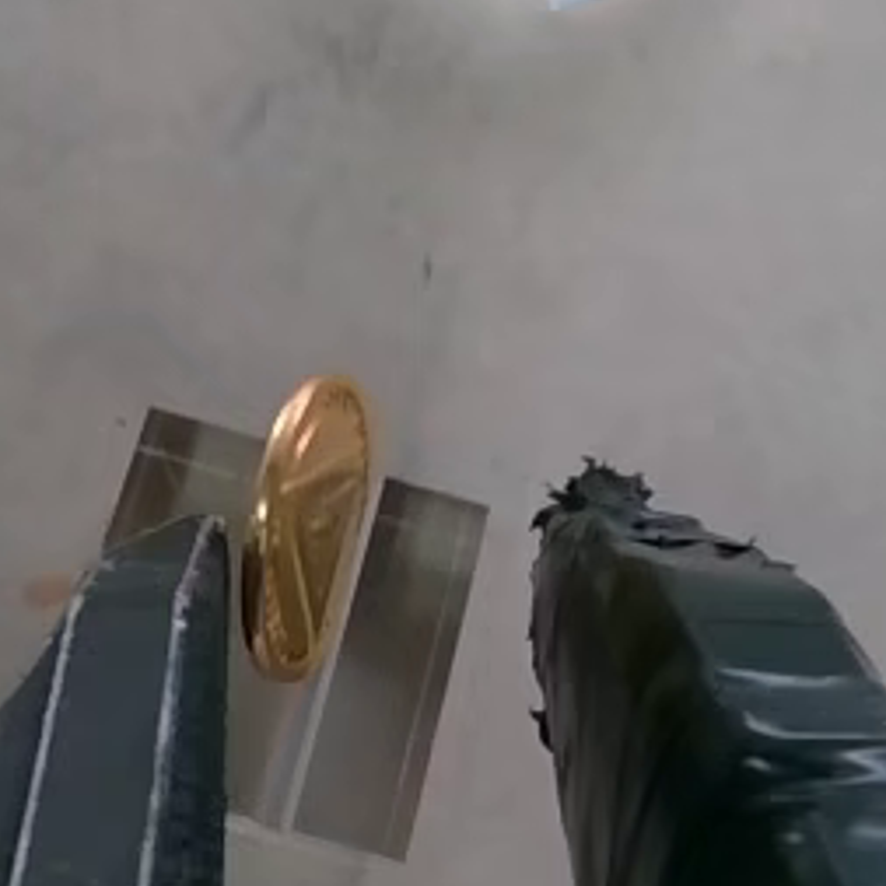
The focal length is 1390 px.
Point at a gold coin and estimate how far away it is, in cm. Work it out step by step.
Location: (309, 502)
Edges: (266, 672), (339, 380)
Span in pixels = √((339 - 266)² + (672 - 380)²) = 301 px
Real span ≈ 2.6 cm
Distance from the camera = focal length × real span / span in pixels = 1390 × 2.6 / 301 = 12.0 cm
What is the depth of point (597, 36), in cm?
16.4
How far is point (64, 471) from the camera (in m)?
0.138
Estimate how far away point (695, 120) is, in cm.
16.1
